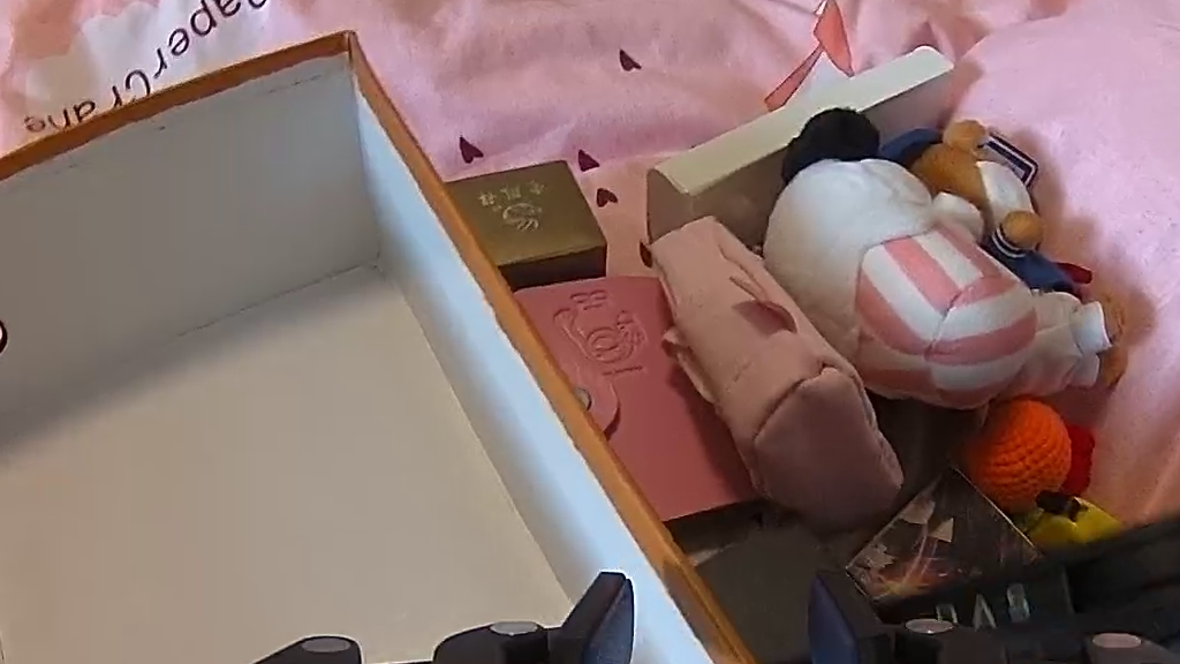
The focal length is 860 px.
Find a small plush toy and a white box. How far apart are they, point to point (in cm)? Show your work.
Small plush toy: at (879, 259), depth ≈ 27.0 cm
White box: at (265, 410), depth ≈ 29.9 cm
Difference across the image ≈ 23.2 cm
Depth difference = 29.9 - 27.0 = 2.9 cm
Straight-line distance = sqrt(difference across the image^2 + depth difference^2) = sqrt(23.2^2 + 2.9^2) = 23.4 cm
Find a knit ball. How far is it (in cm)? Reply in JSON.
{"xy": [1020, 452], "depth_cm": 28.8}
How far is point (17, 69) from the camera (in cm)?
34.6
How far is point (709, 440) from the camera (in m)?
0.291
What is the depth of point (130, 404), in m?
0.290
